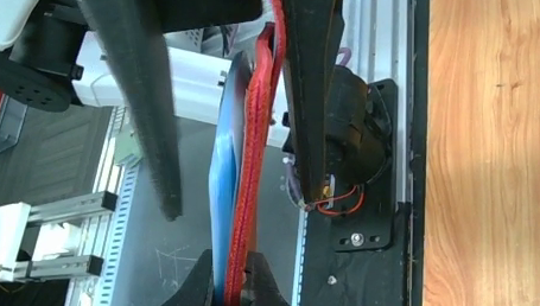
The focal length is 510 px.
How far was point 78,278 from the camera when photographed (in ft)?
2.669

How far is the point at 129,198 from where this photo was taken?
32.36 inches

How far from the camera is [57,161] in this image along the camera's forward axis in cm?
282.7

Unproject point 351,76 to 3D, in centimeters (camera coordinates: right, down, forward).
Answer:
(7.4, -6.9, 47.3)

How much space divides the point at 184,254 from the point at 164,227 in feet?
0.229

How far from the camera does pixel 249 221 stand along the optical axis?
10.8 centimetres

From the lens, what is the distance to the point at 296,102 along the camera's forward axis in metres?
0.140

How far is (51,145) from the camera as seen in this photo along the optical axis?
2.954 metres

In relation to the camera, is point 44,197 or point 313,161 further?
point 44,197

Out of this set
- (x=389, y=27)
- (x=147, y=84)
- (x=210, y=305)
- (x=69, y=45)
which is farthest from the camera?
(x=389, y=27)

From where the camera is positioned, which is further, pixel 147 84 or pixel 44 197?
pixel 44 197

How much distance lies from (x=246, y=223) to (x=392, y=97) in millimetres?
504

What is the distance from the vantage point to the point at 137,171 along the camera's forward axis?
2.743 feet

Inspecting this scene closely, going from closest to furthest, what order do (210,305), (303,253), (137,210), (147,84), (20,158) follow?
(210,305) → (147,84) → (303,253) → (137,210) → (20,158)

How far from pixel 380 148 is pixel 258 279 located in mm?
437

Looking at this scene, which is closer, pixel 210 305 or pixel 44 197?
pixel 210 305

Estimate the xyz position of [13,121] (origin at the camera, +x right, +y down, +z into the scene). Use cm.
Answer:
(-170.0, -20.7, 335.6)

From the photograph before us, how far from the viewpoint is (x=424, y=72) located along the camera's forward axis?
0.582 metres

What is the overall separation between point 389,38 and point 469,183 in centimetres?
22.0

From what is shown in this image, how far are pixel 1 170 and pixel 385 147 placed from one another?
332.4 cm

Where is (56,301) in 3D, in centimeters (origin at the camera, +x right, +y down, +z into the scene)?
(-39.2, 27.3, 90.4)

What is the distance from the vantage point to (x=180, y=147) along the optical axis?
0.798m

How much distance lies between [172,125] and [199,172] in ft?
1.990
